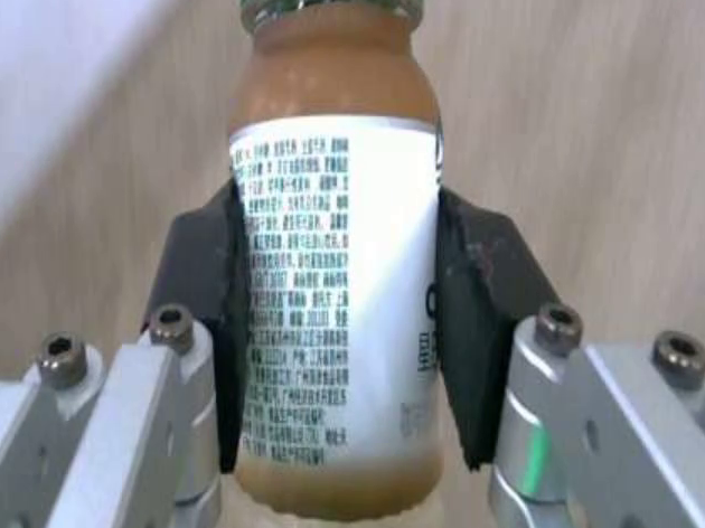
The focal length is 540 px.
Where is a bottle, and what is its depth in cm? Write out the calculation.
Pixel: (337, 115)
Edge pixels: (242, 205), (437, 204)
Size in the image = sqrt((437 - 242)**2 + (205 - 204)**2) = 195 px
Real size ~ 4.2 cm
Distance from the camera = focal length * real size / size in the image = 540 * 4.2 / 195 = 11.6 cm
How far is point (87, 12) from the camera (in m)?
0.46
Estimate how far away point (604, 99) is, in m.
0.35
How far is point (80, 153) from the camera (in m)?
0.49
